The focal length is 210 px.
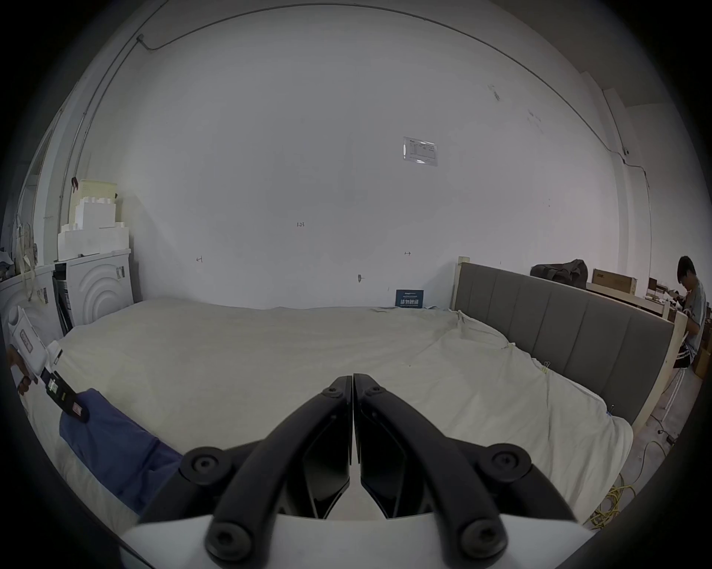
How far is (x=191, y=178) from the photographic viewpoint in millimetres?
921

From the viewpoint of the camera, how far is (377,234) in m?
1.142

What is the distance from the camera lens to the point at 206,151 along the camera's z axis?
2.947ft

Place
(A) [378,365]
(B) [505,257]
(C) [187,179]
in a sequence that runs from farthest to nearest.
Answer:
(B) [505,257] > (C) [187,179] > (A) [378,365]

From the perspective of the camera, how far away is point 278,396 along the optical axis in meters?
0.444

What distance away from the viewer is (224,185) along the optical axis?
0.971 m

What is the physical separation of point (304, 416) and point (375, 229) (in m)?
1.134

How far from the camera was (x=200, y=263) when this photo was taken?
1.044 meters

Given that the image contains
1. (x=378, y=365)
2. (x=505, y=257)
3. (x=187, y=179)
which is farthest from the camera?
(x=505, y=257)

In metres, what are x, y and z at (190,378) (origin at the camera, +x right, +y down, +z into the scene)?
(-0.457, 0.257, 0.425)

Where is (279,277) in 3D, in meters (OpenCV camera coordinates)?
(-0.426, -0.044, 1.121)

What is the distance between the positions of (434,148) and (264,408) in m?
1.477

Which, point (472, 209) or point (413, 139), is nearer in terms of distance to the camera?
point (413, 139)

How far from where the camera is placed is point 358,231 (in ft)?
3.696

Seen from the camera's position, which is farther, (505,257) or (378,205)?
(505,257)

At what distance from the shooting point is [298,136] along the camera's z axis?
38.07 inches

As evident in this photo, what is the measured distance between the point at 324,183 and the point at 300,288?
0.591 m

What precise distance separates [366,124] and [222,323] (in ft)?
4.253

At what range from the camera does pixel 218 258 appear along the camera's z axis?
1.054m

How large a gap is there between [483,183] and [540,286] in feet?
3.033

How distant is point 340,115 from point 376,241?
79.6 cm

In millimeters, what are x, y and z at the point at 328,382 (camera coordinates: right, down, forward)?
(-72, 257, 519)

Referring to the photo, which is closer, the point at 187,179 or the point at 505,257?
the point at 187,179
